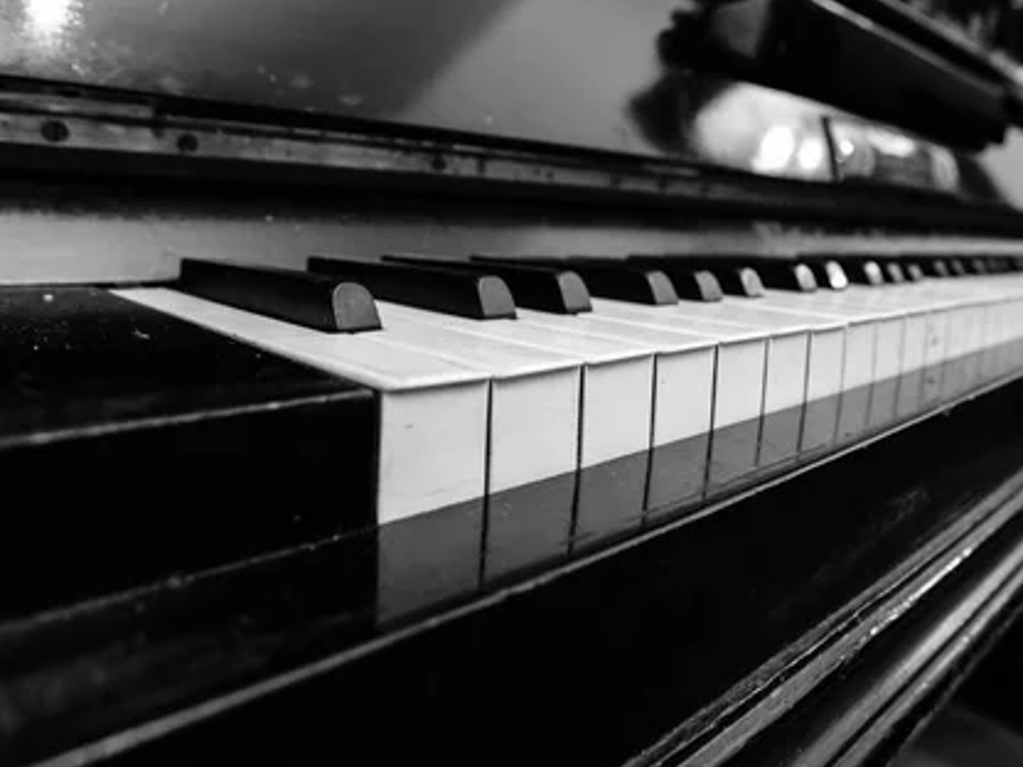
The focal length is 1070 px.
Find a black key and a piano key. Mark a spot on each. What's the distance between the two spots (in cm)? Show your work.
Black key: at (426, 286), depth ≈ 26.2 cm
Piano key: at (402, 387), depth ≈ 17.6 cm
Offset across the image ≈ 1.5 cm
Depth offset = 26.2 − 17.6 = 8.6 cm
Total distance = √(offset across the image² + depth offset²) = √(1.5² + 8.6²) = 8.7 cm
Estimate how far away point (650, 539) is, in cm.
19.1
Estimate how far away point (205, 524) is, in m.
0.160
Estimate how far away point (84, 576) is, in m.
0.149
